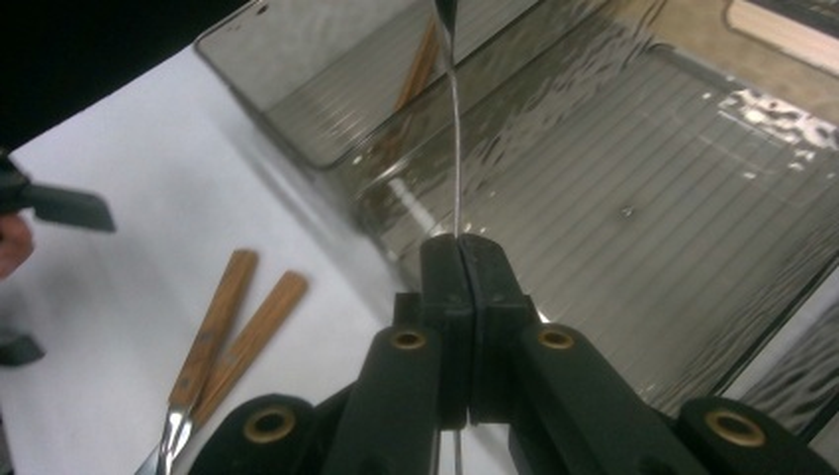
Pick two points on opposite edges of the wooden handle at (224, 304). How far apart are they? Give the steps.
True size ≈ 9.6 cm
Endpoints: (180, 406), (248, 250)
Apparent size = √((248 - 180)² + (406 - 250)²) = 170 px
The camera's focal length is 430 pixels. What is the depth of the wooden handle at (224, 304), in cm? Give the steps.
Depth = focal length · true size / apparent size = 430 · 9.6 / 170 = 24.3 cm
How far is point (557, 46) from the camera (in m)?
0.237
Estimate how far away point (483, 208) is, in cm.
27.2
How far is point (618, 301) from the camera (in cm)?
23.4
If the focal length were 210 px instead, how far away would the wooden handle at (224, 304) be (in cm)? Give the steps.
Depth = focal length · true size / apparent size = 210 · 9.6 / 170 = 11.9 cm
